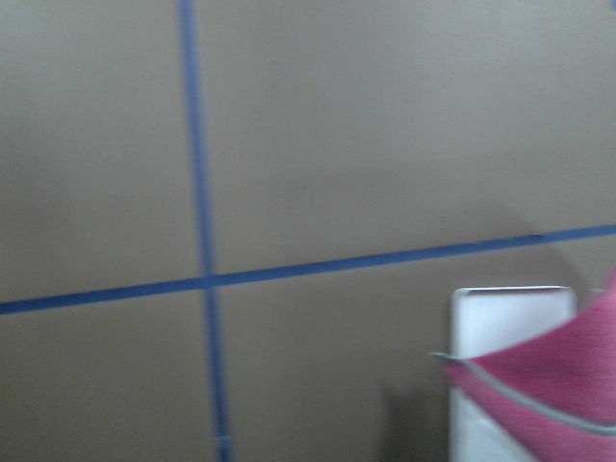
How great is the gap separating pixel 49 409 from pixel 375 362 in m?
0.274

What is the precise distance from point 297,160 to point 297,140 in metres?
0.018

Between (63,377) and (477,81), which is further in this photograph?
(477,81)

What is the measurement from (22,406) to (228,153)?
26.8cm

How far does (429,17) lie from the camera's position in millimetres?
405

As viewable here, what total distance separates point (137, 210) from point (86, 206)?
4.1 centimetres

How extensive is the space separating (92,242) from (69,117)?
10.6 centimetres

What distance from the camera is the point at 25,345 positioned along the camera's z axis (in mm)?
364

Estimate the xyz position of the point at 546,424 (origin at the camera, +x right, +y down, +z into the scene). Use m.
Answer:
(0.149, 0.120, 0.280)

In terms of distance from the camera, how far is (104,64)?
0.377 m

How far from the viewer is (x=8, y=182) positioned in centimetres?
36.7

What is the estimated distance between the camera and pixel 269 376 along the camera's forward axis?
383 millimetres

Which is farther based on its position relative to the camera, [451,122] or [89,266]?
[451,122]

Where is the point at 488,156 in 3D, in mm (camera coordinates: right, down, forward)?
(164, -70, 408)

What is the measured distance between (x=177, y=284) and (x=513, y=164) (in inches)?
12.53

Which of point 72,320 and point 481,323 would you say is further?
point 481,323

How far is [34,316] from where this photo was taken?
36.5cm

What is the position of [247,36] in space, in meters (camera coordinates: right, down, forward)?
(-0.053, -0.172, 0.389)

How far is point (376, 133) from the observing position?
15.67 inches

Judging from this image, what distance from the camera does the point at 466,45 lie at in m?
0.408

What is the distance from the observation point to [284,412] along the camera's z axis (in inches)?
15.11
